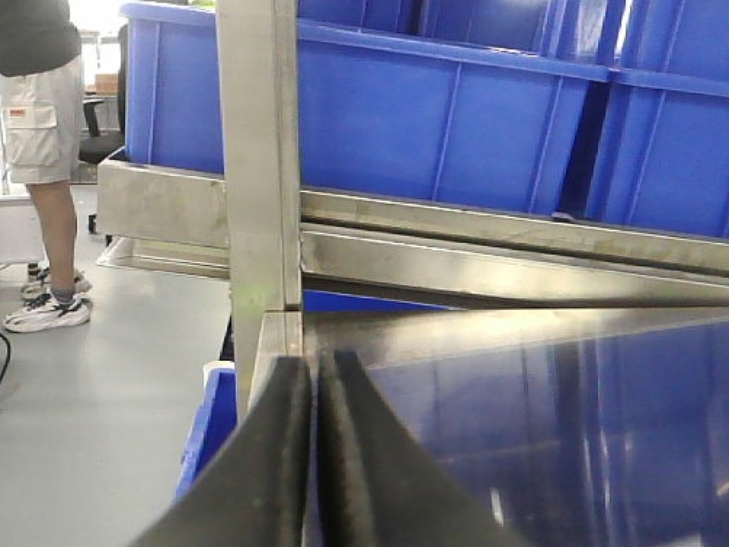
<question>Depth order question: does point <459, 520> come after point <19, 473> going away from the camera? Return a boolean.</question>
<answer>False</answer>
<question>What distance separates point <459, 520> from point <169, 424> in m?</question>
<answer>~2.001 metres.</answer>
<question>What depth would a depth sensor at the camera report for point <234, 172> in m?</question>
<answer>~0.623 metres.</answer>
<question>how far is it point <45, 92> to point <234, 172>
Report lengths in m.</question>
<answer>~1.595 metres.</answer>
